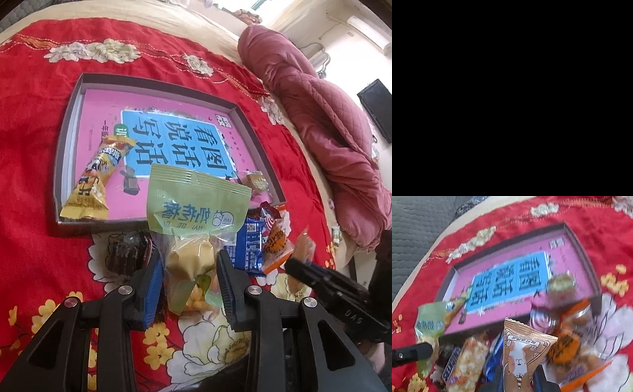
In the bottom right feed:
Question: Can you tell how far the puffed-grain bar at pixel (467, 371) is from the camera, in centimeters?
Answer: 16.7

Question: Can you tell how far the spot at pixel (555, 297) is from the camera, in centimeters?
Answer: 19.9

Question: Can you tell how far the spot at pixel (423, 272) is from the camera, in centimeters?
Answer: 57.9

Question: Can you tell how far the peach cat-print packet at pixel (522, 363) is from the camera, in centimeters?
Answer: 9.5

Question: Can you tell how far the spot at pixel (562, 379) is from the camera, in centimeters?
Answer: 13.7

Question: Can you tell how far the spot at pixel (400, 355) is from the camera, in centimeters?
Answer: 12.9

